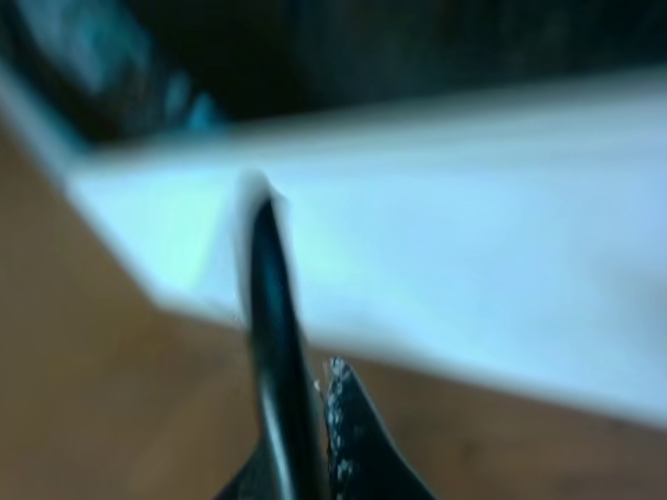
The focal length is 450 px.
Of the two, the surface at 591,192 and the surface at 380,168, the farther is the surface at 380,168.
Out of the surface at 460,422 and the surface at 168,286, closest to the camera is the surface at 460,422.
Along the camera's viewing axis, the surface at 206,214 is 0.701m out.
The estimated depth of the surface at 129,300 from the camera is 1.057m.
The camera's distance to the surface at 143,95 comes out to 0.693m.
The distance separating the surface at 143,95 and the surface at 591,192 is roughly 0.631m.
